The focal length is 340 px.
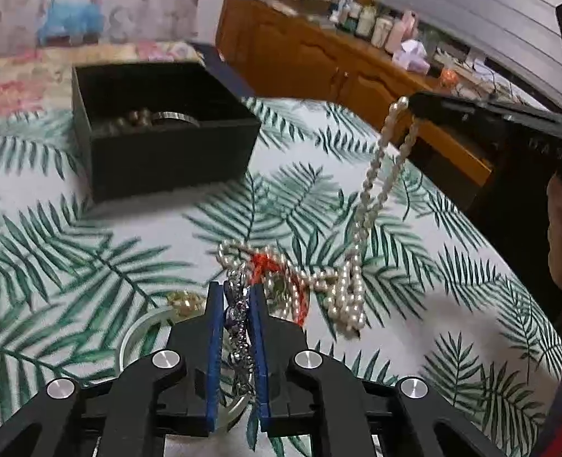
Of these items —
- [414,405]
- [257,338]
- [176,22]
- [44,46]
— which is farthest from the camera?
[176,22]

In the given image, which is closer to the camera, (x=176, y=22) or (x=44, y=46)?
(x=44, y=46)

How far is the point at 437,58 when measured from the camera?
1398mm

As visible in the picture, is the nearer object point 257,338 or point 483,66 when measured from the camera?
point 257,338

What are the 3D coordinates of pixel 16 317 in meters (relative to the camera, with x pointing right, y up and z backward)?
(-0.140, -0.051, -0.139)

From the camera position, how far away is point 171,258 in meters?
0.207

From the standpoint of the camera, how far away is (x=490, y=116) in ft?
0.507

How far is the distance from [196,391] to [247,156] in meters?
0.219

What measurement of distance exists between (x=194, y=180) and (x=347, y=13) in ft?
6.077

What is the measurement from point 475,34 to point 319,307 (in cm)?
171.5

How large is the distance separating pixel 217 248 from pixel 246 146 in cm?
8.5

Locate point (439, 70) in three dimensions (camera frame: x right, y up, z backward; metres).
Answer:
(0.768, 0.714, -1.360)

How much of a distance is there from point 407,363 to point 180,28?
2223mm

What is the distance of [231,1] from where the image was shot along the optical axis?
1850 mm

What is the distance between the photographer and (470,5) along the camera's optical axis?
1.221 metres

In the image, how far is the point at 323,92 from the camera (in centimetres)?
151.7

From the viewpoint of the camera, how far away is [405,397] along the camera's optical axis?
6.8cm

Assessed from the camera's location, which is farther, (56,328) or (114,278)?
(114,278)

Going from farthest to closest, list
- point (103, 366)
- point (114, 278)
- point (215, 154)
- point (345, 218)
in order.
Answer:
point (345, 218), point (215, 154), point (114, 278), point (103, 366)

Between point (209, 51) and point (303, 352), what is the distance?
153.7cm

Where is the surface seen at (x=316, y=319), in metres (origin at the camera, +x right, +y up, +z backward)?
(0.023, -0.058, -0.212)

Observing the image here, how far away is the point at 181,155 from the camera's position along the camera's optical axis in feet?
0.746

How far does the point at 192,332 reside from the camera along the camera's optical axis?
0.094m
